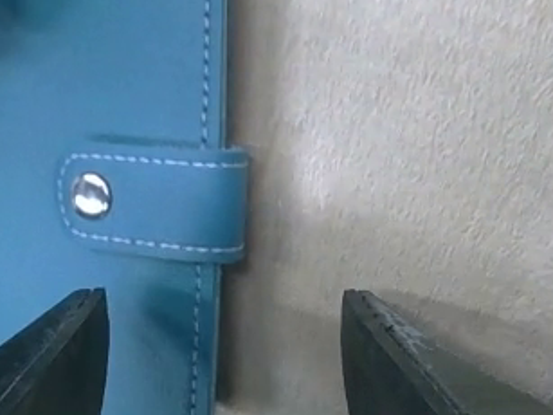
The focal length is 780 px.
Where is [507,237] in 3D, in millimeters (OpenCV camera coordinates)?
(40, 5, 140)

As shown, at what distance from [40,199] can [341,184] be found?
6.4 centimetres

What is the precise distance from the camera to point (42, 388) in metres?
0.09

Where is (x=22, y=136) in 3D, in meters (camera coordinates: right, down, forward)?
(-0.054, -0.015, 0.163)

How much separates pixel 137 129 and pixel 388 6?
0.05 m

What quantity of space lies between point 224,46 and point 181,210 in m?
0.03

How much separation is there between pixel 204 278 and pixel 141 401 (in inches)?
1.22

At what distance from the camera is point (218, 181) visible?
0.15 meters

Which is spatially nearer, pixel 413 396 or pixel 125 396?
pixel 413 396

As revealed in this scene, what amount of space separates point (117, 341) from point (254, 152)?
48mm

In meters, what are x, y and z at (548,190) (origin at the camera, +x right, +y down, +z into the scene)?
(0.046, -0.003, 0.136)

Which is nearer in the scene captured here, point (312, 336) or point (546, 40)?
point (546, 40)

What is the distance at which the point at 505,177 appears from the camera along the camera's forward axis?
5.47 inches

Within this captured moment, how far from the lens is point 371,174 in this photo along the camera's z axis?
14.9 centimetres

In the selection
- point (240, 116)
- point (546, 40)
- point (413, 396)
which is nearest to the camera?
point (413, 396)

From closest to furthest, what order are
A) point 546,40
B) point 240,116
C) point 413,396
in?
point 413,396 → point 546,40 → point 240,116

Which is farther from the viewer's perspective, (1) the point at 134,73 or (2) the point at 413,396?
(1) the point at 134,73

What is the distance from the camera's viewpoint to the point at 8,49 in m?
0.16

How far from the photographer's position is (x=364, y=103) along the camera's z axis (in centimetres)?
14.8

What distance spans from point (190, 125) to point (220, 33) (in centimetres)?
1.8

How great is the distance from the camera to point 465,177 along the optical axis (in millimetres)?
142

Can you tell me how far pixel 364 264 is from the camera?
0.503 feet

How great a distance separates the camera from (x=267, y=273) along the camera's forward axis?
163 millimetres
